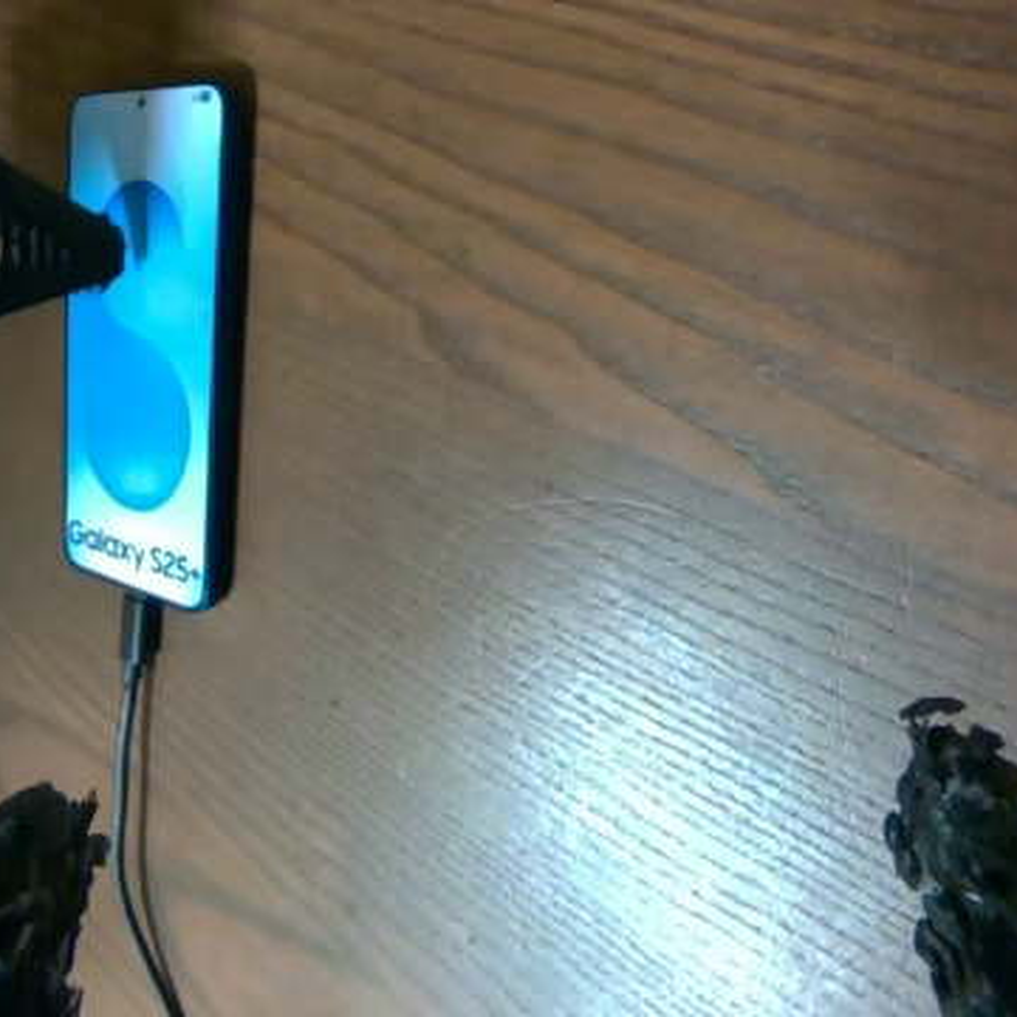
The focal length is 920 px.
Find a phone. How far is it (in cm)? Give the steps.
Location: (165, 137)
Edge pixels: (156, 594), (164, 82)
Size in the image = sqrt((164 - 156)^2 + (594 - 82)^2) = 512 px
Physical size: about 15.4 cm
Depth = focal length * physical size / size in the image = 920 * 15.4 / 512 = 27.7 cm
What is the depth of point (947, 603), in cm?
17.9
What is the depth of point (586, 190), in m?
0.208
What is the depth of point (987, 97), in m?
0.165
